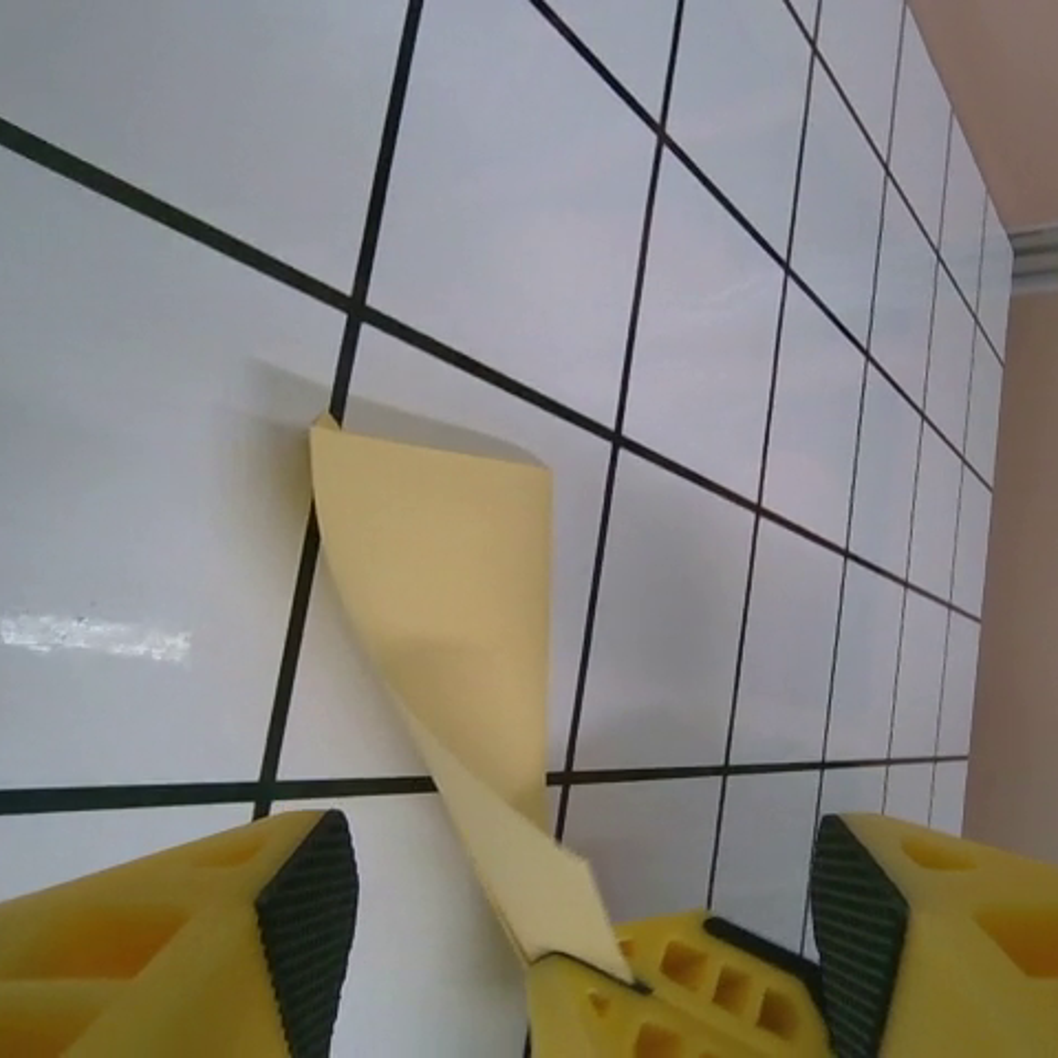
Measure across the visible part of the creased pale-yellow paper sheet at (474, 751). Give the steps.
True size ≈ 11.7 cm
Opposite edges: (425, 443), (503, 926)
Size in pixels = √((503 − 425)² + (926 − 443)²) = 489 px
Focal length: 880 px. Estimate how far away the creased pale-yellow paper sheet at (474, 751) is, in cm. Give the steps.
Depth = focal length × true size / size in pixels = 880 × 11.7 / 489 = 21.1 cm
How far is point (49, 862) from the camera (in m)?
0.14
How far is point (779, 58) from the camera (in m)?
0.34
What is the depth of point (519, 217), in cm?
22.3
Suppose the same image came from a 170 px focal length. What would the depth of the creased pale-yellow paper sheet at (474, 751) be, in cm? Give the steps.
Depth = focal length × true size / size in pixels = 170 × 11.7 / 489 = 4.1 cm
